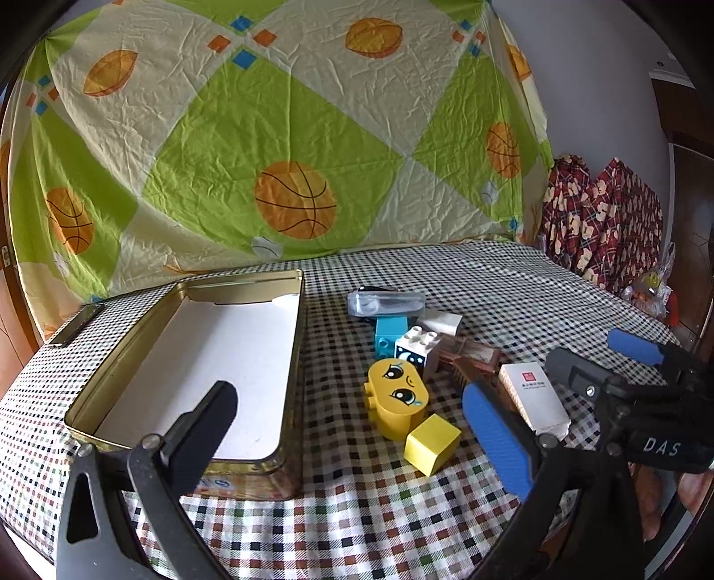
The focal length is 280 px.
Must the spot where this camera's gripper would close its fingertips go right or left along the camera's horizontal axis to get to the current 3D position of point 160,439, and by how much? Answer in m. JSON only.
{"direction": "left", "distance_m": 0.059}

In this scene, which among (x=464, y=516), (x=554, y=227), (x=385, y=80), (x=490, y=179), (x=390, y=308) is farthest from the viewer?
(x=554, y=227)

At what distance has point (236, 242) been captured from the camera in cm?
49.5

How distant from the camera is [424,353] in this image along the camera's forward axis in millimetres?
214

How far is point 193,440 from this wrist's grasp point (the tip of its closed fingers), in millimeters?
79

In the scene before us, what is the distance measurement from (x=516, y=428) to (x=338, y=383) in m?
0.181

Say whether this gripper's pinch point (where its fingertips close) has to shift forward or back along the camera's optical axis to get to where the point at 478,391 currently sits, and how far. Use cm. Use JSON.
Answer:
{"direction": "back", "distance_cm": 3.7}

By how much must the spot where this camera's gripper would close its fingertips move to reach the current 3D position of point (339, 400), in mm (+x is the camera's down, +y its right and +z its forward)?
(44, -8, 85)

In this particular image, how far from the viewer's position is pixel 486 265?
49.1 cm

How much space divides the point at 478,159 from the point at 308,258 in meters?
0.476

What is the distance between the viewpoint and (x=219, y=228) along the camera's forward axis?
0.466m

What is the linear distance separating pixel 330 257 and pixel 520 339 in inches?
15.99

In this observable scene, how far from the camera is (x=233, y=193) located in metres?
0.437

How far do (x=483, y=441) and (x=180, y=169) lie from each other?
0.547 meters

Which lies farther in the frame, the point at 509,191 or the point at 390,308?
the point at 509,191

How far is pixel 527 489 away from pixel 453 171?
0.637m

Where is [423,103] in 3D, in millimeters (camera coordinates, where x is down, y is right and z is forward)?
(-435, 161, 455)

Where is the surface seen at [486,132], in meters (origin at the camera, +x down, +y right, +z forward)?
(-0.431, 0.342, 0.517)

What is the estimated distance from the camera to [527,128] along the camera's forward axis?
550 mm

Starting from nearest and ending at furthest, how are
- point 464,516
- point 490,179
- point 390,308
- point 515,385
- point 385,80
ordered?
point 464,516
point 515,385
point 390,308
point 385,80
point 490,179

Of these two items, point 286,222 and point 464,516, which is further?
point 286,222

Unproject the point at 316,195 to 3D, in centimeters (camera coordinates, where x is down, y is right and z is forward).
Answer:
(-20.8, -6.2, 48.6)

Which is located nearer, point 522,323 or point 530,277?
point 522,323

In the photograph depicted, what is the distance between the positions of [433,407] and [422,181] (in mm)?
489

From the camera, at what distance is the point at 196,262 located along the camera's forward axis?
493mm

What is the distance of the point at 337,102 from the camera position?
1.360ft

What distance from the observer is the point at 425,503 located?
0.130 meters
